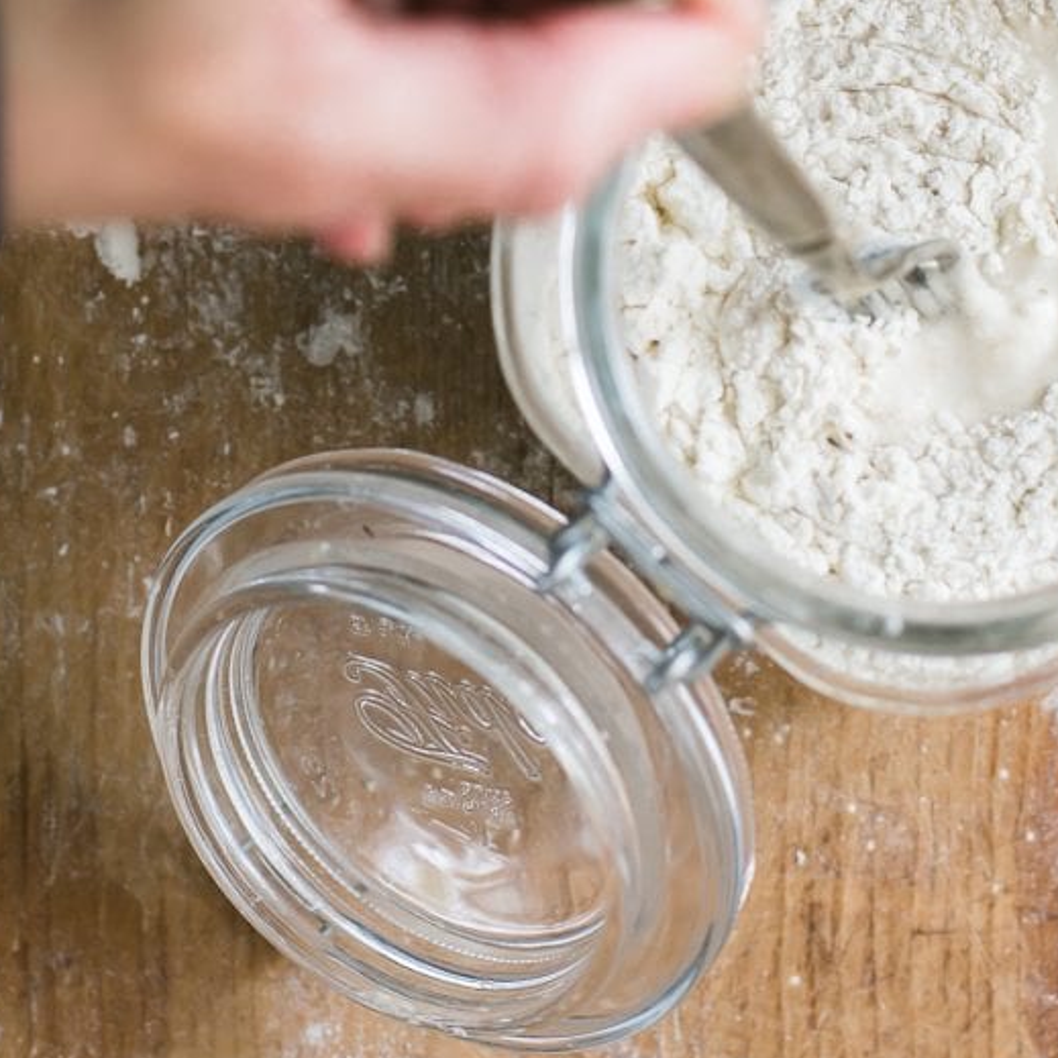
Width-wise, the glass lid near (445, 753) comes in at 4.2 in.
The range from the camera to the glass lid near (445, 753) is 19.3 in.
